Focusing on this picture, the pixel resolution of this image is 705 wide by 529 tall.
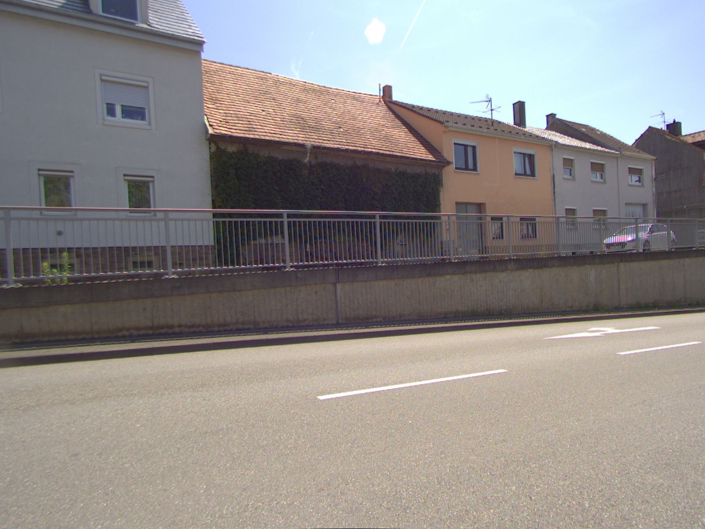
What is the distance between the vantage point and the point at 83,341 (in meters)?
7.32

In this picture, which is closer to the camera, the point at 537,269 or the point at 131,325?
the point at 131,325

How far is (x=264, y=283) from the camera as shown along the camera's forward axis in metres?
9.37

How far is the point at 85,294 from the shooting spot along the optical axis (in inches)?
304

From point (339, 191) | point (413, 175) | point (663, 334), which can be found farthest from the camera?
point (413, 175)

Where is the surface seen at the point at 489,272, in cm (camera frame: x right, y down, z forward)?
(412, 23, 1299)

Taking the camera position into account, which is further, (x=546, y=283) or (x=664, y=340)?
(x=546, y=283)

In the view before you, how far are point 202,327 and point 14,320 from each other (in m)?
3.02

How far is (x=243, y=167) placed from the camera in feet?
51.0

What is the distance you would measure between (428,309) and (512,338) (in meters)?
2.94

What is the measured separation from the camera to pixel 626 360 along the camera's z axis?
278 inches

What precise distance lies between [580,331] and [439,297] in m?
3.53

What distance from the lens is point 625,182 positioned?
30.6 meters

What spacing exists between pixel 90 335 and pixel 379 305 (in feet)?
20.5

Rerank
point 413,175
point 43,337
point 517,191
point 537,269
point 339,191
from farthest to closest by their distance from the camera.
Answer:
point 517,191, point 413,175, point 339,191, point 537,269, point 43,337

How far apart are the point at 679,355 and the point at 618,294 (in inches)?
393

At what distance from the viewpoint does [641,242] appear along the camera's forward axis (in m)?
17.5

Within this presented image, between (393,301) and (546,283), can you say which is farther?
(546,283)

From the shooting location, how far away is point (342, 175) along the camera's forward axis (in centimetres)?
1789

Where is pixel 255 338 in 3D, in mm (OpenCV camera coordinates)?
(-1836, 1351, 8223)

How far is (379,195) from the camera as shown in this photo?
18.8 m

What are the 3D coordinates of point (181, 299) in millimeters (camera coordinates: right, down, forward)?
(-3390, 663, 8597)

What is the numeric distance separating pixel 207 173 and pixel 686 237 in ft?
67.0
